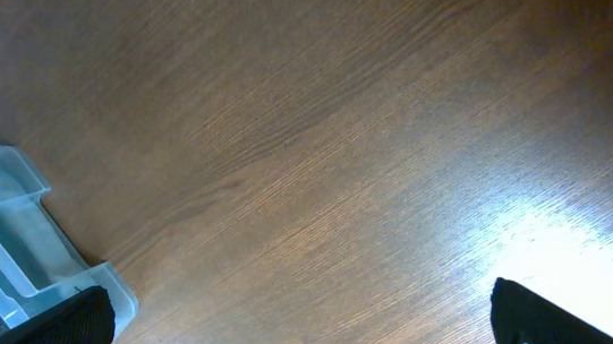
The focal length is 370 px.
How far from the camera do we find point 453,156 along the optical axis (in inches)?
13.94

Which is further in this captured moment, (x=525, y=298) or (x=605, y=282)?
(x=605, y=282)

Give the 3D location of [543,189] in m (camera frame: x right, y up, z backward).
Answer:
(0.219, -0.016, -0.351)

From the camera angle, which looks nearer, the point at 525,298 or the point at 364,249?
the point at 525,298

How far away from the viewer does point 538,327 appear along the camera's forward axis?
0.078 meters

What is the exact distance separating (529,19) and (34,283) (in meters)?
0.514

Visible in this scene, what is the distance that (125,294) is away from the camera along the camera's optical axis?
0.401 meters

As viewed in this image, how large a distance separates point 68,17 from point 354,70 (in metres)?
0.302

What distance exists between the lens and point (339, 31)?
0.348 m

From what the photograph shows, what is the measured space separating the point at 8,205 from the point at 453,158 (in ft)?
1.486

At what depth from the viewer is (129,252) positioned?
1.305 feet

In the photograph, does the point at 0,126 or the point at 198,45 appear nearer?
the point at 198,45

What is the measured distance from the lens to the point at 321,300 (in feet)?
1.262

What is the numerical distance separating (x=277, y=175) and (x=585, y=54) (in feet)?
0.974

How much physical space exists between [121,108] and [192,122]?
79 millimetres

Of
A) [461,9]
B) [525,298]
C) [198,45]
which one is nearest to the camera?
[525,298]

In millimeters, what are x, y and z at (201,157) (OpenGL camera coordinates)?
(-109, 15, -376)

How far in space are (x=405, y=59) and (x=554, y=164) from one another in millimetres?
168

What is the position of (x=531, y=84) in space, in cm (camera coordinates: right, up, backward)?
(20.3, 7.9, -34.0)

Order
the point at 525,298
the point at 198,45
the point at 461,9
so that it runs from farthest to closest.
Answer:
1. the point at 198,45
2. the point at 461,9
3. the point at 525,298

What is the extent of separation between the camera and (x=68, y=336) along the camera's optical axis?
0.245 ft

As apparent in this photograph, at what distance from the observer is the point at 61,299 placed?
1.117ft

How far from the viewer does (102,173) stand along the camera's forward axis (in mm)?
388
